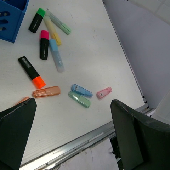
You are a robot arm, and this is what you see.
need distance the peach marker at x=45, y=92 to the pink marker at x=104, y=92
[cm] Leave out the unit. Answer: 23.7
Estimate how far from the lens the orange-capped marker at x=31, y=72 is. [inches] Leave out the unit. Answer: 15.3
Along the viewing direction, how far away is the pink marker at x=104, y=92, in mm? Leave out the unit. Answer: 543
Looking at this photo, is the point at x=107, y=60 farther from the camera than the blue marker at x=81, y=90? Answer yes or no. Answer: yes
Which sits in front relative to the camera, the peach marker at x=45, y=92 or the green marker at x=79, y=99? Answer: peach marker
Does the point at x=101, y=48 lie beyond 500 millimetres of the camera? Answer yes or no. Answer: yes
